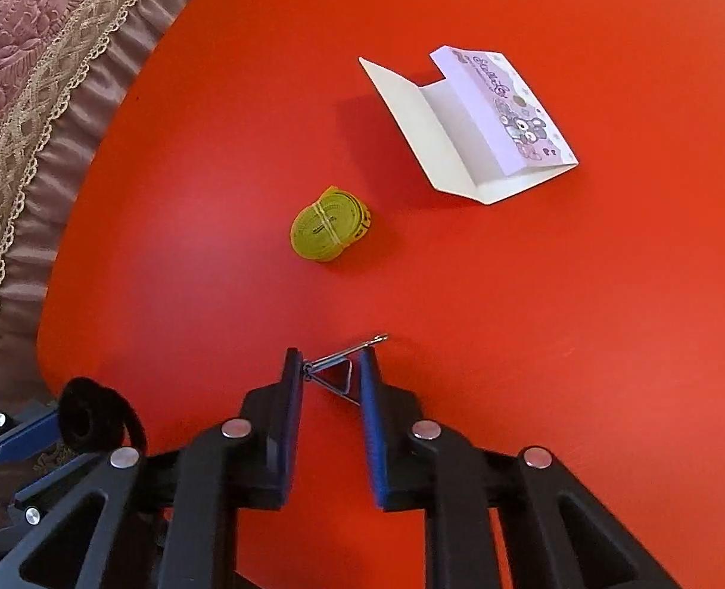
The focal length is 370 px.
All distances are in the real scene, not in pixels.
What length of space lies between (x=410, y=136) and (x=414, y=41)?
8.5cm

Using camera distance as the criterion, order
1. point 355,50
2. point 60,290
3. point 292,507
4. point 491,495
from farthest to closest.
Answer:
1. point 60,290
2. point 355,50
3. point 292,507
4. point 491,495

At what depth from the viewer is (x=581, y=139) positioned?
12.7 centimetres

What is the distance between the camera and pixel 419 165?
0.465 ft

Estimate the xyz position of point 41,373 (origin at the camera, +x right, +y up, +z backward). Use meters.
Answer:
(-0.222, -0.061, -0.180)

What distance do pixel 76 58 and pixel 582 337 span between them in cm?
35.7

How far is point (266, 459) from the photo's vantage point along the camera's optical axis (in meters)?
0.07

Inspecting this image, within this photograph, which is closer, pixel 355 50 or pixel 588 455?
pixel 588 455

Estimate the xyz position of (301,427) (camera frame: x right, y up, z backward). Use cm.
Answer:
(-2.3, -5.3, -13.8)

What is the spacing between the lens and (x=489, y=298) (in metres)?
0.13

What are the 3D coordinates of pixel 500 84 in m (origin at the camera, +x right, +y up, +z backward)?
(0.059, 0.084, -0.124)

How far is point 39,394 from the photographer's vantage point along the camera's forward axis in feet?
0.79

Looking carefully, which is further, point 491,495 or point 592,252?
point 592,252

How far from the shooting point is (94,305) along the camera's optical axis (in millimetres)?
173

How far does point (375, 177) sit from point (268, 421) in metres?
0.10

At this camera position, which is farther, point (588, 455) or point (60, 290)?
point (60, 290)

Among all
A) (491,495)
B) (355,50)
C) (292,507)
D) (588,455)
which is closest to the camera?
(491,495)

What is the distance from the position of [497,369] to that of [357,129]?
0.11 metres

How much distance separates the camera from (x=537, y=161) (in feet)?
0.38

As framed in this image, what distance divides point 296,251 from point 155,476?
9.4cm

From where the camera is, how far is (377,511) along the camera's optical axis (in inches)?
4.99

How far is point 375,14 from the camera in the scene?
0.16 metres

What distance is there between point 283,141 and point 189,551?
0.528 ft
